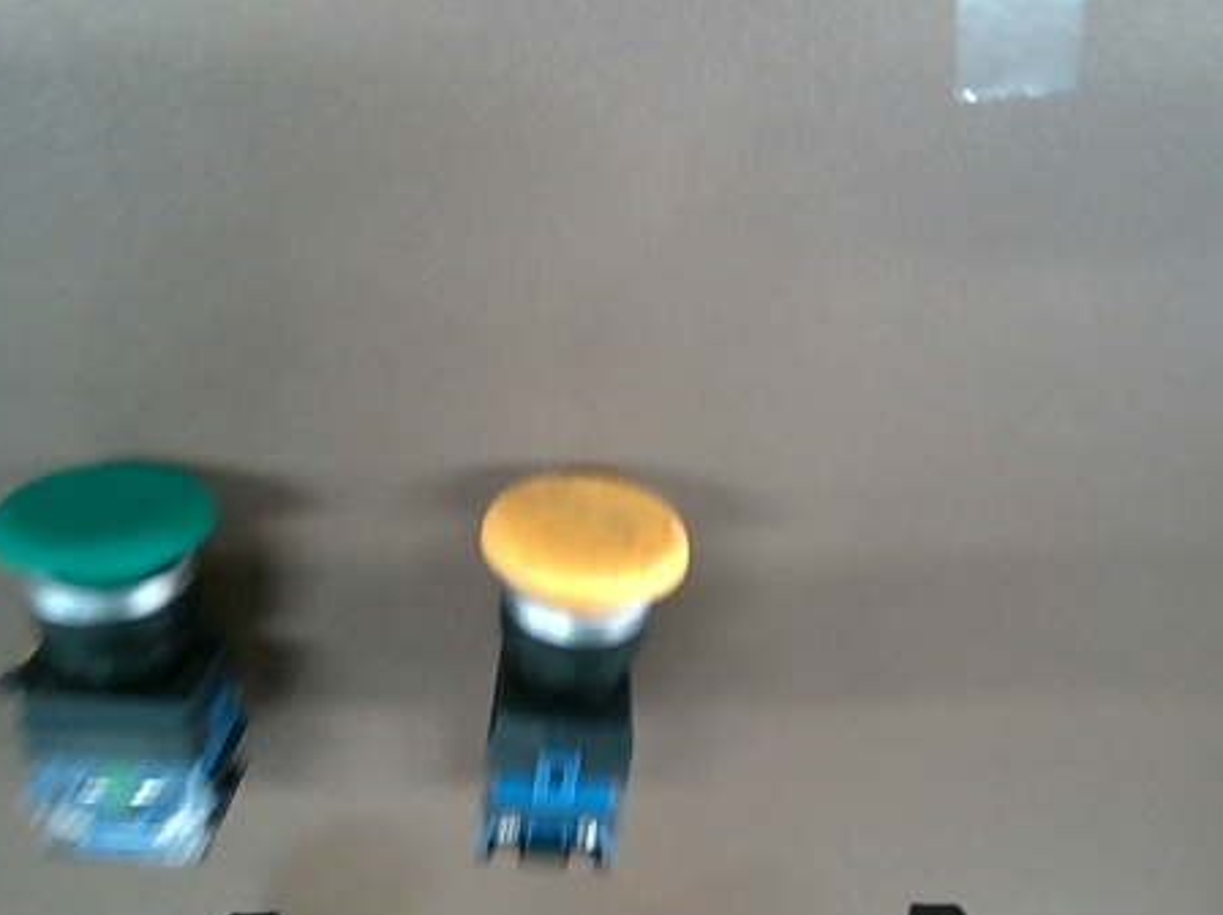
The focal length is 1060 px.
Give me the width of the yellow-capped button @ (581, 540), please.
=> About 1.5 in across.
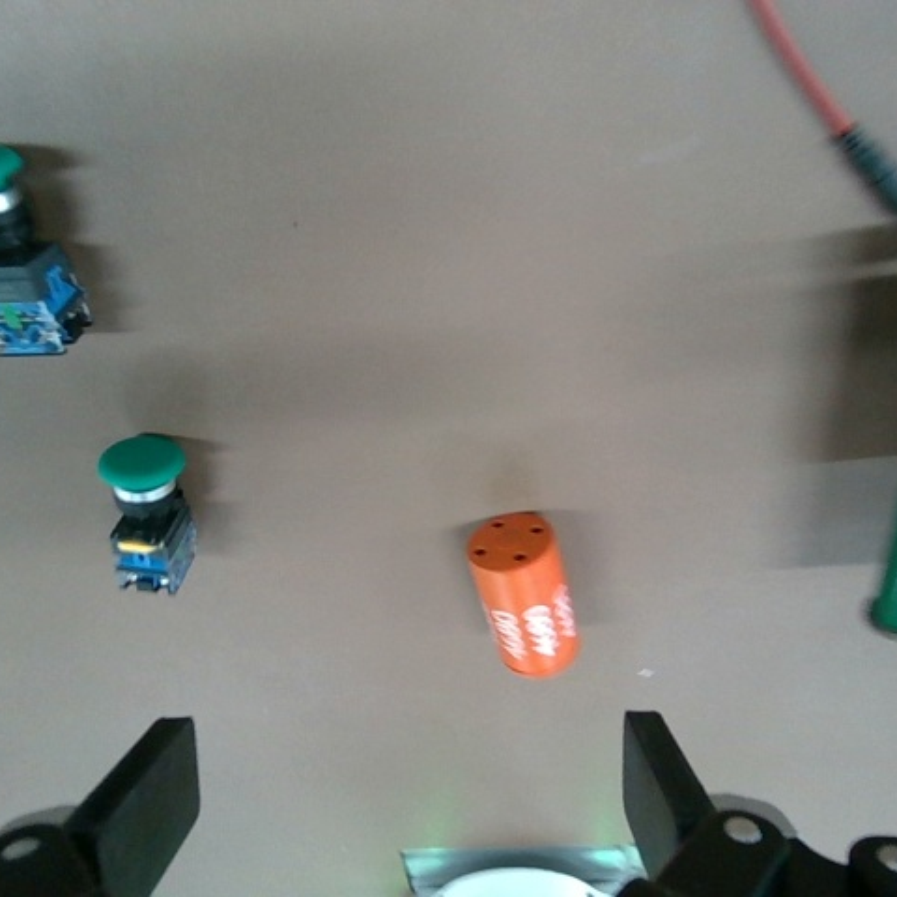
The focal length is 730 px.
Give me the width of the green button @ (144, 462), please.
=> About 1.5 in across.
